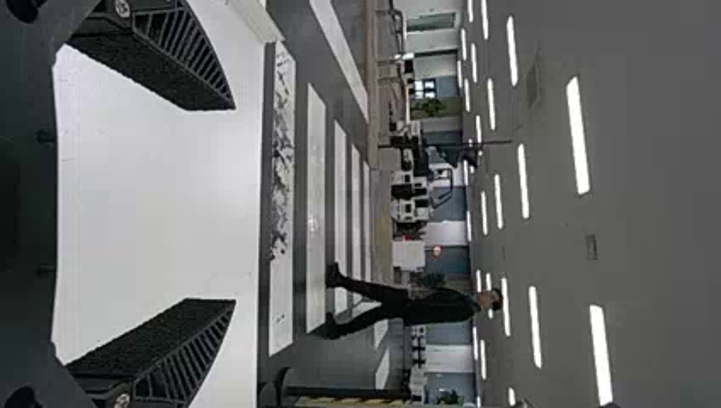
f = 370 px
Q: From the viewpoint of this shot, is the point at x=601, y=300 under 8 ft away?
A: no
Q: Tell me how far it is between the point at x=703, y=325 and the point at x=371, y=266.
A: approx. 15.6 ft
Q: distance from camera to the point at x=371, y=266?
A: approx. 21.5 ft
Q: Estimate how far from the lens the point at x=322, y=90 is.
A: approx. 12.7 ft
